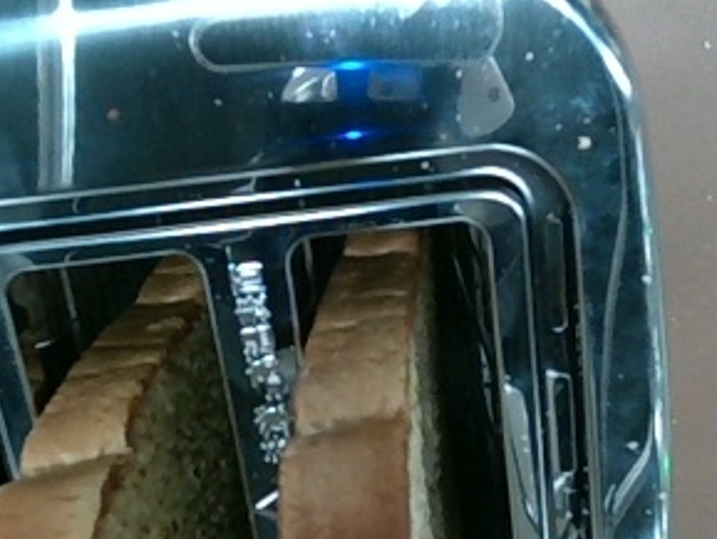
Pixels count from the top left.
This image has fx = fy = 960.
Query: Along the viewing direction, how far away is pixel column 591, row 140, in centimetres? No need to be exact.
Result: Approximately 17 cm.
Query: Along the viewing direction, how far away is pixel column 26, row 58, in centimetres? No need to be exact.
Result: Approximately 16 cm.
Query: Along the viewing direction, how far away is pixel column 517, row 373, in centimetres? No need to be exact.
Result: Approximately 18 cm.
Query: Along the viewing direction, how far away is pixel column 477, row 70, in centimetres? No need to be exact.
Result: Approximately 16 cm.
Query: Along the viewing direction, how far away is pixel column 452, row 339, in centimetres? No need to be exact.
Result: Approximately 20 cm.
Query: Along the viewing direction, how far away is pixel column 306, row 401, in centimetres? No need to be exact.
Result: Approximately 15 cm.
